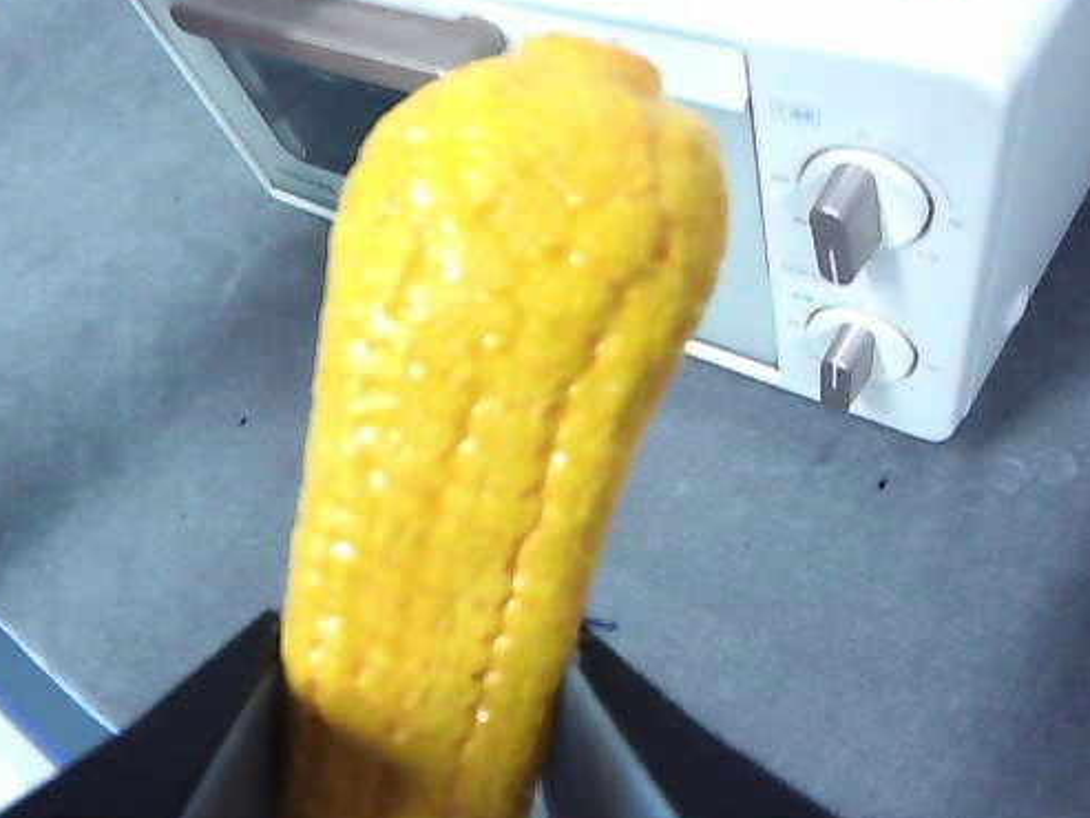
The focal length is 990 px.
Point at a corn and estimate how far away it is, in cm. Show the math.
Pixel: (502, 421)
Edges: (304, 480), (601, 549)
Size in the image = sqrt((601 - 304)**2 + (549 - 480)**2) = 305 px
Physical size ~ 3.1 cm
Distance from the camera = focal length * physical size / size in the image = 990 * 3.1 / 305 = 10.1 cm
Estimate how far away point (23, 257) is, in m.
0.662
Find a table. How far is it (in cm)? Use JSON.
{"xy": [67, 288], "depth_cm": 63.2}
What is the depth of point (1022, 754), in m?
0.339
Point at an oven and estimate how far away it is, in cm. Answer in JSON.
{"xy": [931, 160], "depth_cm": 25.5}
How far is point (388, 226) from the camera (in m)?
0.091
